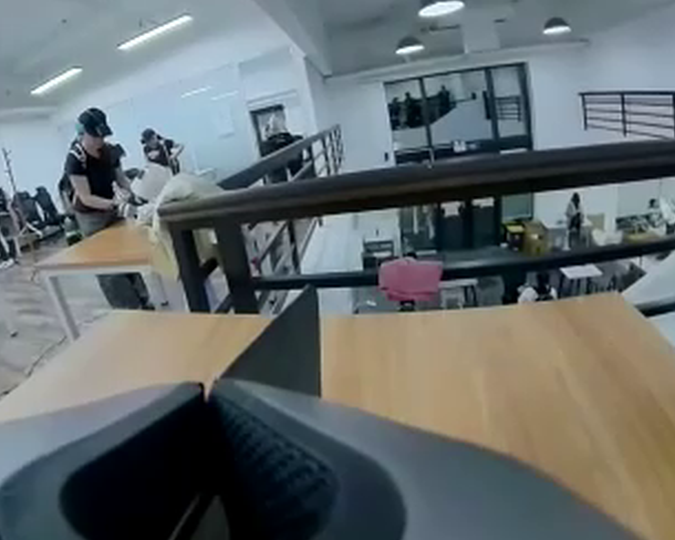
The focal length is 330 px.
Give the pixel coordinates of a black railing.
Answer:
(554,175)

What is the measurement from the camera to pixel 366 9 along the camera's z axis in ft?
15.27

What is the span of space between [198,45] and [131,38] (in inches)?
47.17

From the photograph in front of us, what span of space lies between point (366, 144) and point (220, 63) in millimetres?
3054

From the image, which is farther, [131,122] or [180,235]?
[131,122]

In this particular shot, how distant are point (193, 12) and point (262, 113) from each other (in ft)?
6.63

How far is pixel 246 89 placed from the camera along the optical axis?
475.4 centimetres

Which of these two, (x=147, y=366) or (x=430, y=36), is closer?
(x=147, y=366)

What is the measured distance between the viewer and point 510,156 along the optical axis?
67.5 centimetres

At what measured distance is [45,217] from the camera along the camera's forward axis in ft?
12.89

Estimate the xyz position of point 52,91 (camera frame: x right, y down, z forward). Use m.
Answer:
(-4.951, -3.243, 3.915)

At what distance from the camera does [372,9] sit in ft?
15.43

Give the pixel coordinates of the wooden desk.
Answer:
(554,406)

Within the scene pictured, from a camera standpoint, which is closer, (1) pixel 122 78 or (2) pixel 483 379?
(2) pixel 483 379

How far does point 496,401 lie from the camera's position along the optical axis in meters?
0.48

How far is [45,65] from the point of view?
3479 mm

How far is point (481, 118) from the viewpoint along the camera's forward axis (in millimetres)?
5787

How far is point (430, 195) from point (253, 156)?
4.85 m

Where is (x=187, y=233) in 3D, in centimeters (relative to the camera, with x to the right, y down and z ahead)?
(-38.4, -9.1, 79.9)
